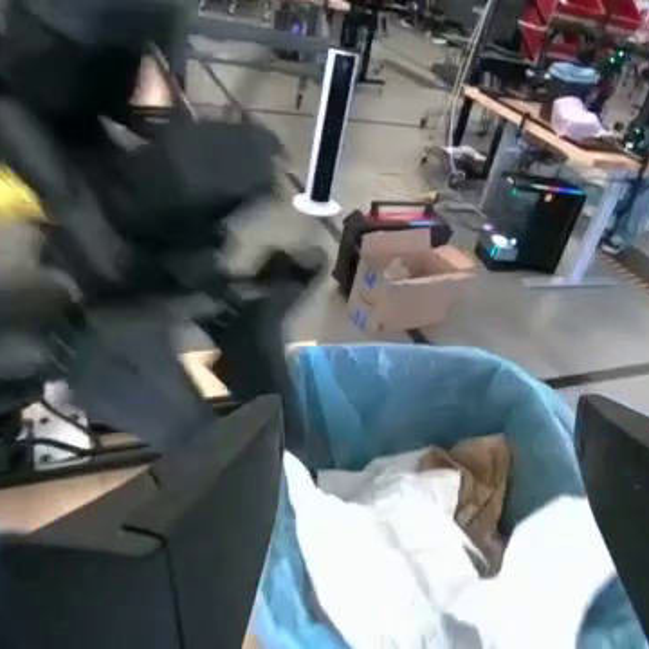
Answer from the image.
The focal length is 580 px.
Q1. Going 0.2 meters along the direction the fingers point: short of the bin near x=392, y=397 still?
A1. Yep.

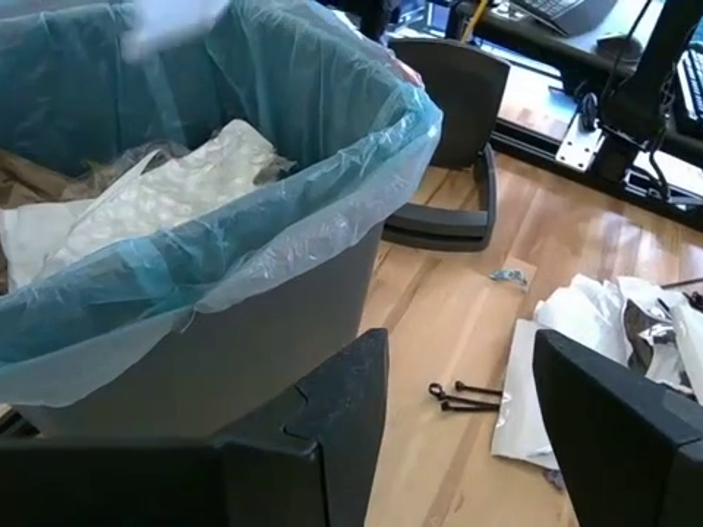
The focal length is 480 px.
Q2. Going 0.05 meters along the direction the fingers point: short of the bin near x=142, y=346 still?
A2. Nope.

